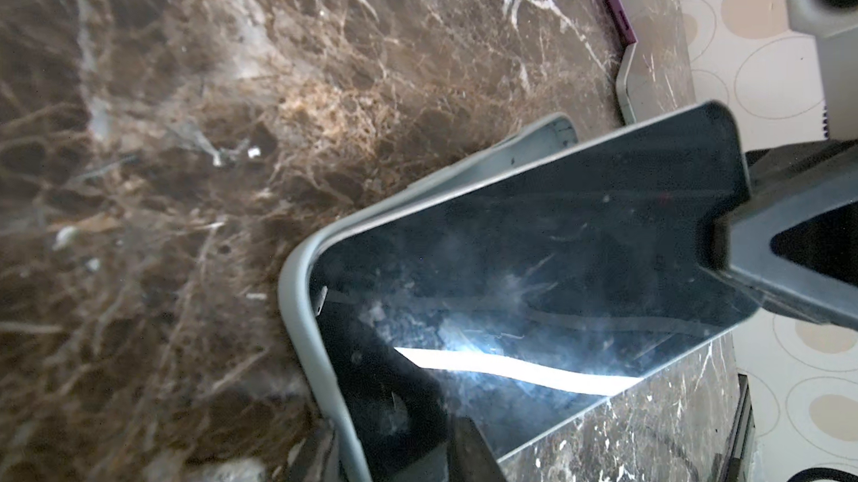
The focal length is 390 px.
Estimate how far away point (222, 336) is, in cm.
8.5
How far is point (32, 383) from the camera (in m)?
0.064
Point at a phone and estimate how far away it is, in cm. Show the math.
Position in the image: (499, 301)
Edges: (492, 177), (584, 410)
Span in the image = √((584 - 492)² + (410 - 177)²) = 251 px
Real span ≈ 7.1 cm
Depth = focal length × real span / span in the image = 390 × 7.1 / 251 = 11.0 cm
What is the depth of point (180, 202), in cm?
8.2
